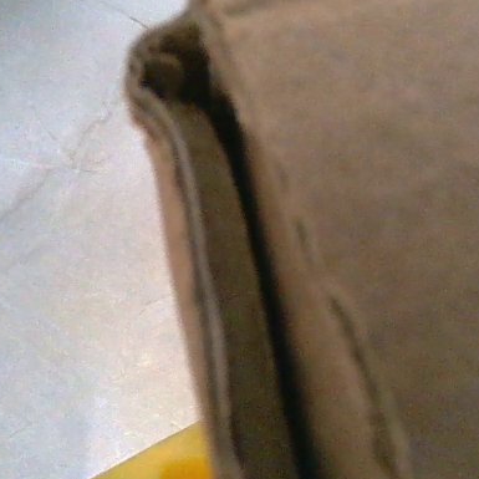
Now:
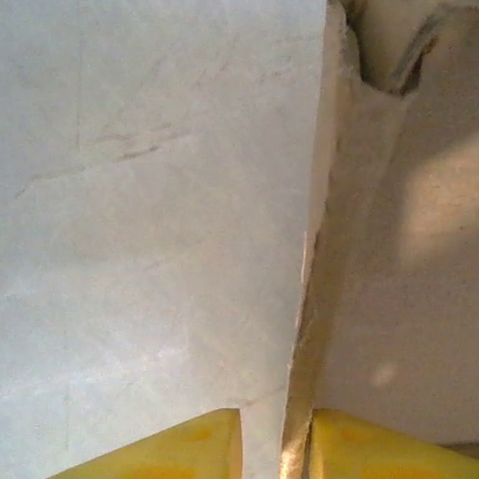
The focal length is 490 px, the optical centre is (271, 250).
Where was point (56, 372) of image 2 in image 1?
[165, 408]
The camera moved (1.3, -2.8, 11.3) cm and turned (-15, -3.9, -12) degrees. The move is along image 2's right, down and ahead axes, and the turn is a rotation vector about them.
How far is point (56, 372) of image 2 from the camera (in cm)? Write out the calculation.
Same point in image 1: (165, 408)
Lens distortion: small
Corrected for the turn = (165, 408) rotated by (15, 3.9, 12) degrees = (187, 254)
Parallax in x = 187 - 56 = 131 px
Pixels from centre = 187 - 271 = -84 px
Depth = (focal length × move right - pixels from centre × move ahead) / parallax = (490 × 1.3 - (-84) × 11.3) / 131 = (637 - (-949.2)) / 131 = 1586.2 / 131 = 12.1 cm
